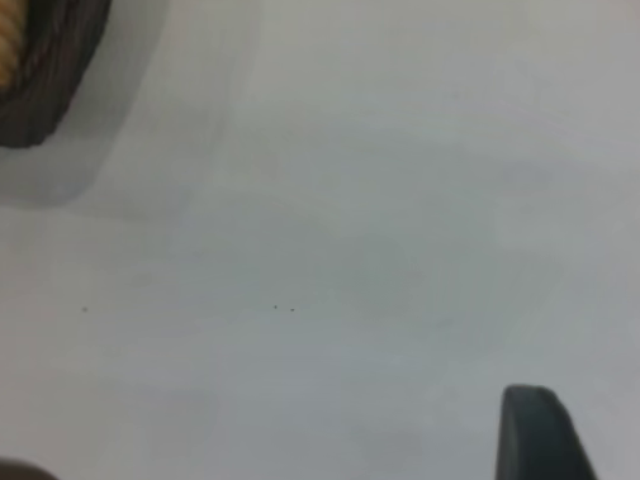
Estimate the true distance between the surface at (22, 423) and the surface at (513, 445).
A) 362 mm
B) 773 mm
A) 362 mm
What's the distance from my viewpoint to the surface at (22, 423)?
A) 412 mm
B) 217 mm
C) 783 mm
A) 412 mm
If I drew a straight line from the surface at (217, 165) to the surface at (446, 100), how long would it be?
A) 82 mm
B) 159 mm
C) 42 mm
B) 159 mm
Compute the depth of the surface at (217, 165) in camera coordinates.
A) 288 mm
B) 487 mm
B) 487 mm
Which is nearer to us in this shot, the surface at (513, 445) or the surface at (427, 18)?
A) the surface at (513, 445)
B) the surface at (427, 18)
A) the surface at (513, 445)
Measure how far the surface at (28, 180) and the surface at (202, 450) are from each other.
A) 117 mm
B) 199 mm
B) 199 mm
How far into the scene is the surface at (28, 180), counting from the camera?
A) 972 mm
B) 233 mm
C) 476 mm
C) 476 mm
